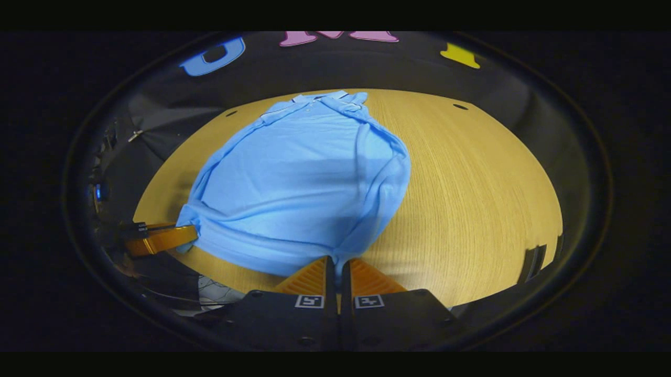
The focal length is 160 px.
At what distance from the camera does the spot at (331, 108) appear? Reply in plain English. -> The distance between the lens and the spot at (331, 108) is 34.6 cm.
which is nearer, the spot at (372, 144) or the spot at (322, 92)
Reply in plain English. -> From the camera's viewpoint, the closer of the spot at (372, 144) and the spot at (322, 92) is the spot at (372, 144).
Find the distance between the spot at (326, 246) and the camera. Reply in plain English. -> The scene depth at the spot at (326, 246) is 16.3 cm.
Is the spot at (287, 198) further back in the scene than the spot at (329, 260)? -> yes
